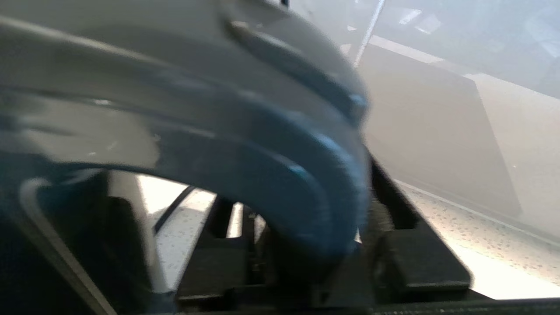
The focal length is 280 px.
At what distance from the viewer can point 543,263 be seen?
0.899 feet

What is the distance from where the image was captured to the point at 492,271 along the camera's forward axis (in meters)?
0.273

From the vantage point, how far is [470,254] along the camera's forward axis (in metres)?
0.277

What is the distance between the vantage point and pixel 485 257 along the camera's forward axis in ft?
0.902

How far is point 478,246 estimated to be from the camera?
0.909 ft

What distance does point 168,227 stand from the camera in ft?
0.769
